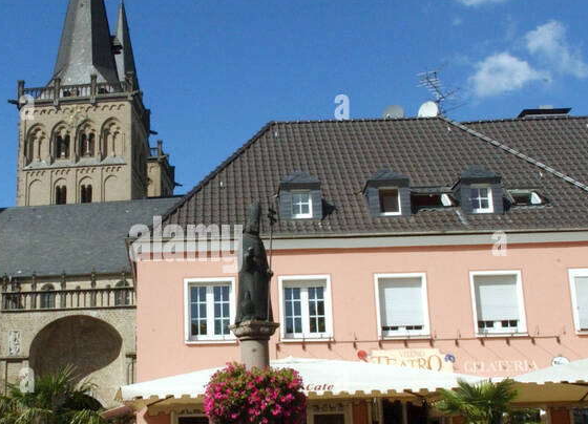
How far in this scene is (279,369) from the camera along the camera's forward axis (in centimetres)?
884

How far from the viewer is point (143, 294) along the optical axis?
1912cm

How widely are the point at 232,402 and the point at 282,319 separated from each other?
10.8 metres

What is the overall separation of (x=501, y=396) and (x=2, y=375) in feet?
105

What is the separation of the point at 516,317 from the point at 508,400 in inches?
244

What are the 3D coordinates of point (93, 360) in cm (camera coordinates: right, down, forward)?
(-1064, 787, 4178)

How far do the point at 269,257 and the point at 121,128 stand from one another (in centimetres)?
4417

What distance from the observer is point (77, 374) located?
4156 cm

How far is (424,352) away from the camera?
18865 mm

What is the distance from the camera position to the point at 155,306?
19053mm

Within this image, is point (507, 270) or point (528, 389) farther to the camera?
point (507, 270)

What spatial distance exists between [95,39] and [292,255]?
162 ft

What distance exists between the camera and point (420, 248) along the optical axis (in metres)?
19.9

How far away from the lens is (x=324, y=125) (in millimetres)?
24893

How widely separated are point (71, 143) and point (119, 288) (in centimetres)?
2376

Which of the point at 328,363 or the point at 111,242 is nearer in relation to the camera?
the point at 328,363

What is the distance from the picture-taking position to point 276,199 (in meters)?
21.4

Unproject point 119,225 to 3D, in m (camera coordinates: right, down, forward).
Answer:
(-10.20, 0.73, 46.57)

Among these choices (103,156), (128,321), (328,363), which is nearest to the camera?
(328,363)

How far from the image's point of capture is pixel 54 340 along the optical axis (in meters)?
41.6

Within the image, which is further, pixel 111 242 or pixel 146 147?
pixel 146 147

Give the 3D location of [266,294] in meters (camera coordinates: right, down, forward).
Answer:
(-0.34, 0.99, 9.69)

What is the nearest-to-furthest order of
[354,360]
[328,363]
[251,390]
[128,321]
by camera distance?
1. [251,390]
2. [328,363]
3. [354,360]
4. [128,321]
